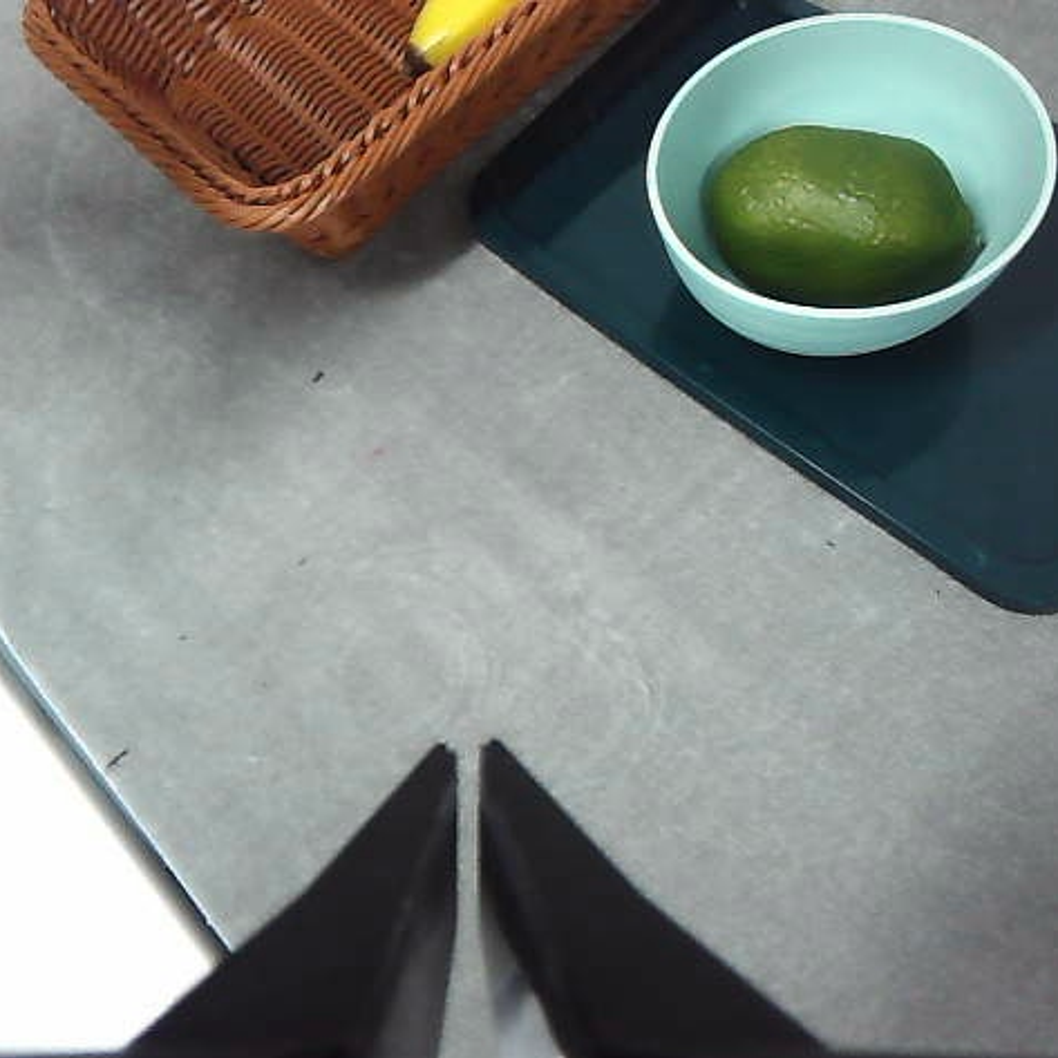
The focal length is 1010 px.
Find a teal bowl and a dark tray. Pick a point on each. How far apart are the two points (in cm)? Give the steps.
Teal bowl: at (692, 101), depth ≈ 33.0 cm
Dark tray: at (1047, 482), depth ≈ 31.6 cm
Difference across the image ≈ 16.5 cm
Depth difference = 33.0 − 31.6 = 1.4 cm
Distance = √(difference across the image² + depth difference²) = √(16.5² + 1.4²) = 16.6 cm
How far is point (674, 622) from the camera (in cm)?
32.6
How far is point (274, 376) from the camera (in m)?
0.40
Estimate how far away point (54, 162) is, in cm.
46.5
